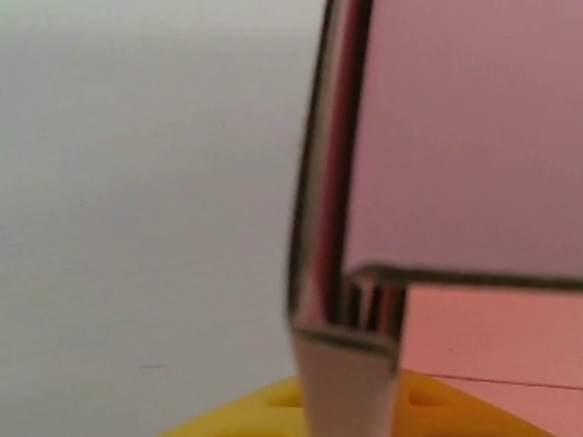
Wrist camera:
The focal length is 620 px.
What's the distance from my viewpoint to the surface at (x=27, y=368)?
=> The range from the camera to the surface at (x=27, y=368) is 0.222m.
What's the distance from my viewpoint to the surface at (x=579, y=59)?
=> The range from the camera to the surface at (x=579, y=59) is 0.051m.
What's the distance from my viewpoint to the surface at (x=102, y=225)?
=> The range from the camera to the surface at (x=102, y=225) is 0.252m.
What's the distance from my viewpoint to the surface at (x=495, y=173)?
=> The range from the camera to the surface at (x=495, y=173) is 0.046m.
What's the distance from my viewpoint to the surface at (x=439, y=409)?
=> The range from the camera to the surface at (x=439, y=409) is 0.078m.
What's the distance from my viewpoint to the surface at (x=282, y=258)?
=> The range from the camera to the surface at (x=282, y=258) is 0.267m.
